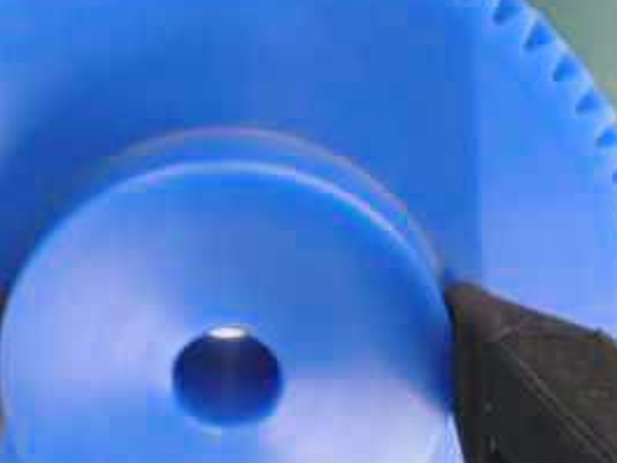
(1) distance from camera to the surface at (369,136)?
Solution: 16.1 cm
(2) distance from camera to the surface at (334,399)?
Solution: 15.6 cm
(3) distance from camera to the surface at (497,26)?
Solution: 15.8 cm
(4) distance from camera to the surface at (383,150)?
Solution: 16.2 cm
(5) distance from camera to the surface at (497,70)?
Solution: 15.9 cm
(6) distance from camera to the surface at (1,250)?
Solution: 16.6 cm
